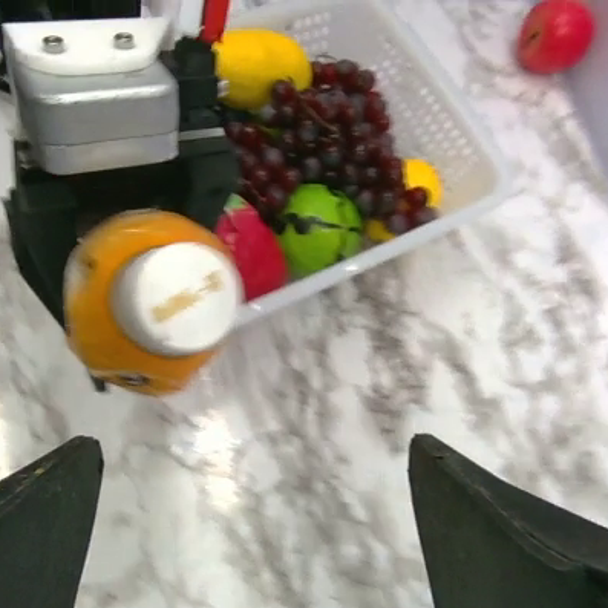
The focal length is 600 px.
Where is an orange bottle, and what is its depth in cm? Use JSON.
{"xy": [152, 279], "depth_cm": 16.1}
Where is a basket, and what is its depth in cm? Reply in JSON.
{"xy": [437, 129], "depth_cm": 55.8}
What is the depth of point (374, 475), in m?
0.519
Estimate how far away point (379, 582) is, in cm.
49.0
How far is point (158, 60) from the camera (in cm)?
17.6
